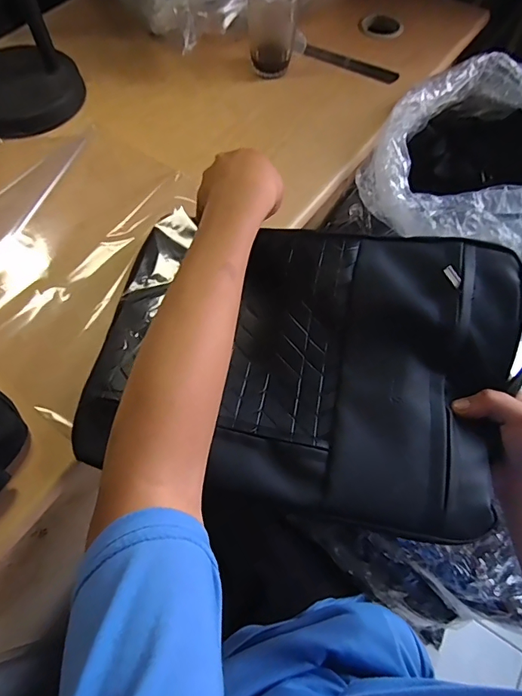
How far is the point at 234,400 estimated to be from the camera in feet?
1.22

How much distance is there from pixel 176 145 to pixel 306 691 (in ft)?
2.03

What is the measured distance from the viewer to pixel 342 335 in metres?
0.39

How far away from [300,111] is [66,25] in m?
0.42

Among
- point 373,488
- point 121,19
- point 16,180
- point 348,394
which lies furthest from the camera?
point 121,19

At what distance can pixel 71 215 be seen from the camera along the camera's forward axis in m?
0.49

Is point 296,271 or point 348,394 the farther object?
point 296,271

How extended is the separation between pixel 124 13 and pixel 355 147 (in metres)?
0.45

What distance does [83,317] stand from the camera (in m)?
0.43

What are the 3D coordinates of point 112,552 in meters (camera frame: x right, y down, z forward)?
(-0.071, 0.098, 0.195)

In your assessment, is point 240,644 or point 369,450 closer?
point 369,450

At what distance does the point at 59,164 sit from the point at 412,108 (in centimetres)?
46.2

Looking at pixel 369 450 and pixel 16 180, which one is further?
pixel 16 180

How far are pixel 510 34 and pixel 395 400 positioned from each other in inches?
39.30

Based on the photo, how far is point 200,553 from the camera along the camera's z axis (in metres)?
0.21

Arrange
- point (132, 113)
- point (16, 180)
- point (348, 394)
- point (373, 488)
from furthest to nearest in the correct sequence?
point (132, 113), point (16, 180), point (348, 394), point (373, 488)

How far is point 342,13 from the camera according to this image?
71.9cm

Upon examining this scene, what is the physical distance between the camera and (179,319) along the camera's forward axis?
272mm

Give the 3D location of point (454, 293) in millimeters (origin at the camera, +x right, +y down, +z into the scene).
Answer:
(167, -46, 380)

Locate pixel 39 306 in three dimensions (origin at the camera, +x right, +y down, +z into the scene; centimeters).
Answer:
(-22.9, -4.2, 43.4)

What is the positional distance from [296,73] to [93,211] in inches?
14.76

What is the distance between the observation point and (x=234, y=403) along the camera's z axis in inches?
14.63

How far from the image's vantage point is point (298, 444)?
35.3cm
